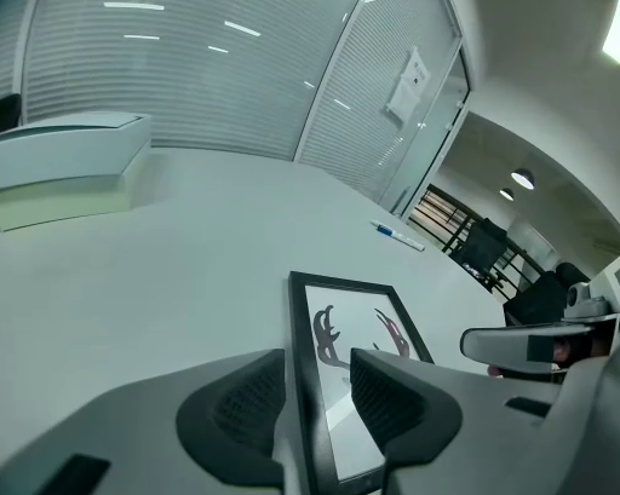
Q: Which one is more distant from the lens: the surface at (351, 144) or the surface at (240, 144)?
A: surface at (351, 144)
Q: Which one is more distant from the lens: the surface at (214, 249) or the surface at (281, 195)?
A: surface at (281, 195)
Q: Which one is more distant from the lens: the surface at (182, 183) or the surface at (285, 134)?
A: surface at (285, 134)
Q: Checking: how far is the surface at (422, 153) from my camera right now (meters)? Digits only.
A: 1.71
Q: I'd like to know the distance between the surface at (422, 153) and the surface at (214, 249). (Unit: meters) Digits only.
A: 2.26
